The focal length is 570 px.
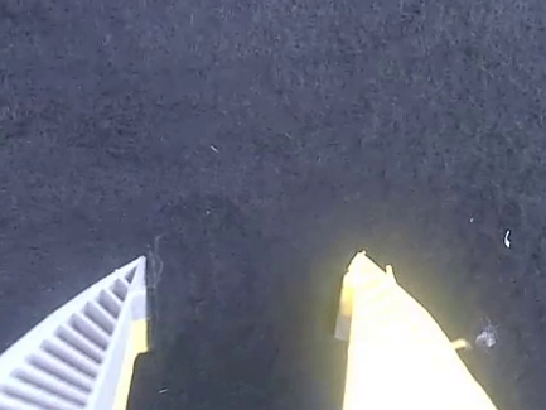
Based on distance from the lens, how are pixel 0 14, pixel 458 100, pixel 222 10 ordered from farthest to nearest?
pixel 458 100
pixel 222 10
pixel 0 14

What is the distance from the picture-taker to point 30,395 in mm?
90

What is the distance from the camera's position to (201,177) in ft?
0.538

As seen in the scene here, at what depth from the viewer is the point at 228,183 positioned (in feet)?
0.550

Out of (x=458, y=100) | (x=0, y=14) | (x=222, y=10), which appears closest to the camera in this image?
(x=0, y=14)

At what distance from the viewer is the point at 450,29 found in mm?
196

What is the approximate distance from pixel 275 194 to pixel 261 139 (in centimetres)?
1.7

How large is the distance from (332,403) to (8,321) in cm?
10.2

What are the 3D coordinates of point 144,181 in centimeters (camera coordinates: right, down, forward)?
(-3.6, -0.7, 15.7)

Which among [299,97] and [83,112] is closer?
[83,112]

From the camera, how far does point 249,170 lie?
0.558 ft

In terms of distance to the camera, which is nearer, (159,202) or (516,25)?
(159,202)

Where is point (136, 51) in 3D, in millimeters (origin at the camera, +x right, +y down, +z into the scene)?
(-37, -42, 153)

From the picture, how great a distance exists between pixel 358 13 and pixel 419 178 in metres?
0.057

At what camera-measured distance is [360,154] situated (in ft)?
0.609

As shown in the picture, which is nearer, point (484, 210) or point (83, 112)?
point (83, 112)

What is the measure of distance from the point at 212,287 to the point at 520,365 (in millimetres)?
124

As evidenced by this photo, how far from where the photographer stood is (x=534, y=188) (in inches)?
8.52

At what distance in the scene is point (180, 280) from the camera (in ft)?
0.539

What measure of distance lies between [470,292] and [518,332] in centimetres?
2.8

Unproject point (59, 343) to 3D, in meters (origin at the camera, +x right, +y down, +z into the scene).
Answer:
(-0.039, 0.025, 0.102)

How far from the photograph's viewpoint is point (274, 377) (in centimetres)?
18.0
